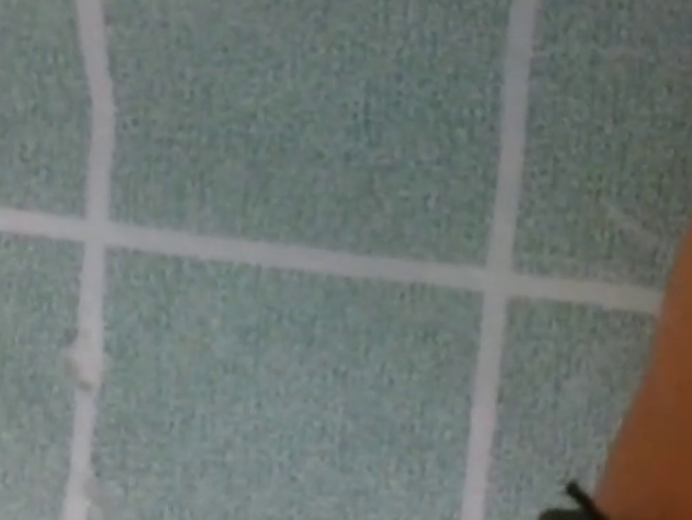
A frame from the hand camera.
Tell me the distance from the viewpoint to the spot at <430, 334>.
Around 0.149 metres.
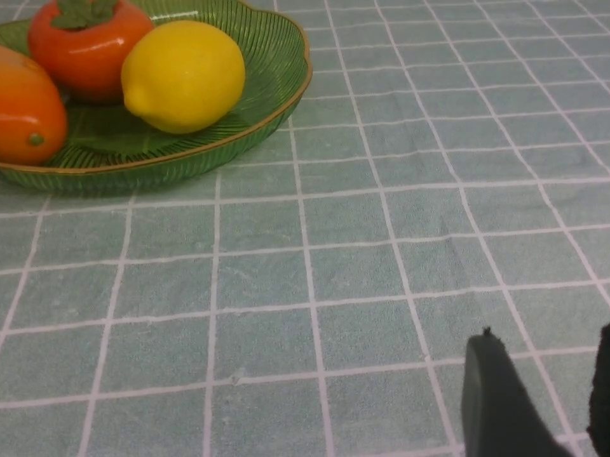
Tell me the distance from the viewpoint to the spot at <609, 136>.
Around 0.382 metres.
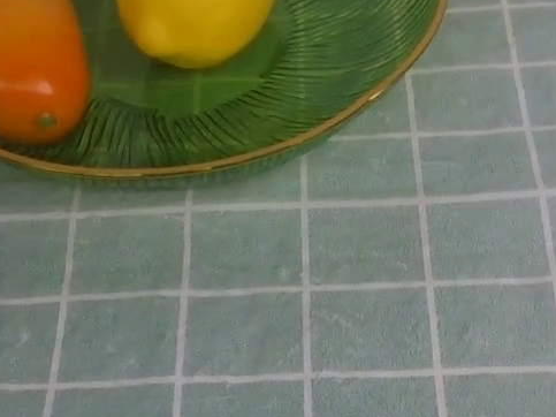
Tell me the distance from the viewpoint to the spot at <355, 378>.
Around 0.380 metres.
